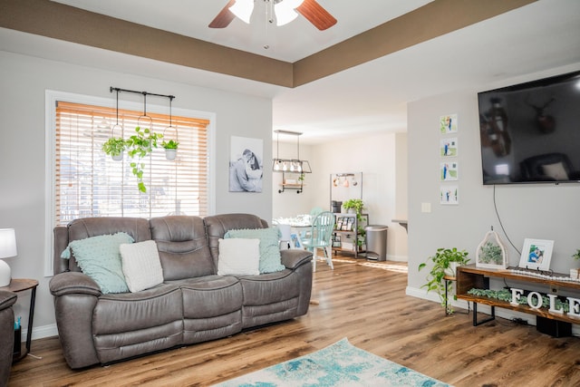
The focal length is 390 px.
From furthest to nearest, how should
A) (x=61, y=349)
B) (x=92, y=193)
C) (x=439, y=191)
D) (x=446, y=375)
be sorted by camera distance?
(x=439, y=191), (x=92, y=193), (x=61, y=349), (x=446, y=375)

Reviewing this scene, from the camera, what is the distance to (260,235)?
156 inches

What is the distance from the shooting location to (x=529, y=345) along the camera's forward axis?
10.6ft

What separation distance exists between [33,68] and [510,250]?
4.79 meters

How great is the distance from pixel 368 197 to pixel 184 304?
566 cm

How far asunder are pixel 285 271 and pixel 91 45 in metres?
2.55

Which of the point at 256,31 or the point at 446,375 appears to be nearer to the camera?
the point at 446,375

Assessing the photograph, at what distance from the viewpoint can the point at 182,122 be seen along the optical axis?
430 cm

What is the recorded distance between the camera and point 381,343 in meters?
3.24

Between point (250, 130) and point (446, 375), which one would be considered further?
point (250, 130)

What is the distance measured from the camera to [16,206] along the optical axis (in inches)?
131

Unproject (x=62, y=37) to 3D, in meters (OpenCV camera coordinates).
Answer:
(-1.77, -1.22, 3.07)

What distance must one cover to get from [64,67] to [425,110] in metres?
3.86

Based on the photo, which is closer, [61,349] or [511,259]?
[61,349]

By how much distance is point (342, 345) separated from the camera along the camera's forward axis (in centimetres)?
315

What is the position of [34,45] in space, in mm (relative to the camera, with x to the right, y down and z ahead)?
(-2060, -1193, 3174)

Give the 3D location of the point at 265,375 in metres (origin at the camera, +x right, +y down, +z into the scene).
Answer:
(-0.17, 1.21, 2.62)

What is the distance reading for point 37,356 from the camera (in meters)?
2.98

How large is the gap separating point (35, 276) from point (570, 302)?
447 cm

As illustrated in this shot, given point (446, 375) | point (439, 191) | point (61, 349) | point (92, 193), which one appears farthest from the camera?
point (439, 191)

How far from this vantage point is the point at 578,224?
3.52 metres

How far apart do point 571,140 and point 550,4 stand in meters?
1.37

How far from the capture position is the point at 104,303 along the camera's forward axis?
2.72 metres
